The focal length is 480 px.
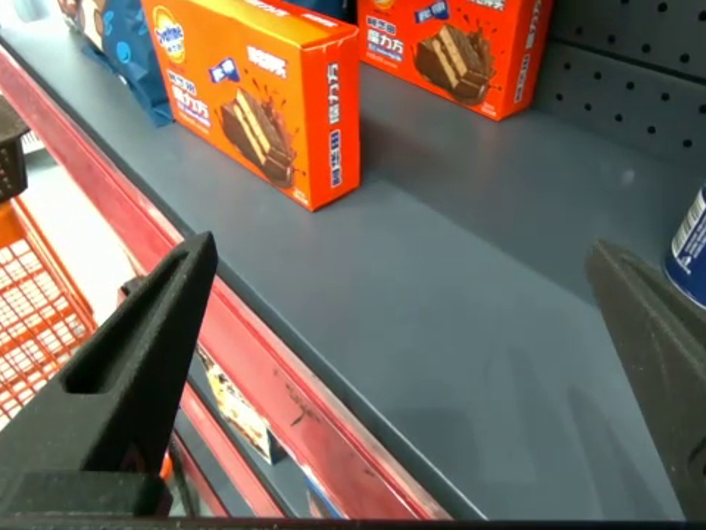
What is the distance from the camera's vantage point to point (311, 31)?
0.270 m

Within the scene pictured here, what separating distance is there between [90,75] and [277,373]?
0.398 meters

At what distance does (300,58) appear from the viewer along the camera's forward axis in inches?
10.21

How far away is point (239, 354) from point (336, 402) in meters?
0.075

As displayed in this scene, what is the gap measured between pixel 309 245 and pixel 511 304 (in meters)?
0.125

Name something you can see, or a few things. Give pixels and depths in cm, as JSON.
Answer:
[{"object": "grey shelf", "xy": [490, 308], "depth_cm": 26.1}]

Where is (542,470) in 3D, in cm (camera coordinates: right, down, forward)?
(8.0, 8.6, 19.9)

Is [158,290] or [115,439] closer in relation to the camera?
[115,439]

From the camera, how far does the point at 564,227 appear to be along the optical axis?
30.4cm

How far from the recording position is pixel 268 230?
12.24 inches

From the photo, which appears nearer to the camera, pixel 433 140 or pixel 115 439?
pixel 115 439

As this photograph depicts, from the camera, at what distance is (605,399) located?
0.221 m

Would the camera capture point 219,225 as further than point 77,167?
No

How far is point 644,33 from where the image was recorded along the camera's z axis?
0.339 meters

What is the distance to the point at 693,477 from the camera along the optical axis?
0.268ft

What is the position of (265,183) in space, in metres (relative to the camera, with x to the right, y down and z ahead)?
(-0.062, -0.058, 0.347)

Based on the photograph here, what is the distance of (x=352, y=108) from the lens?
29.6 cm

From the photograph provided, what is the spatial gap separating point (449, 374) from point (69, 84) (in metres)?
0.454
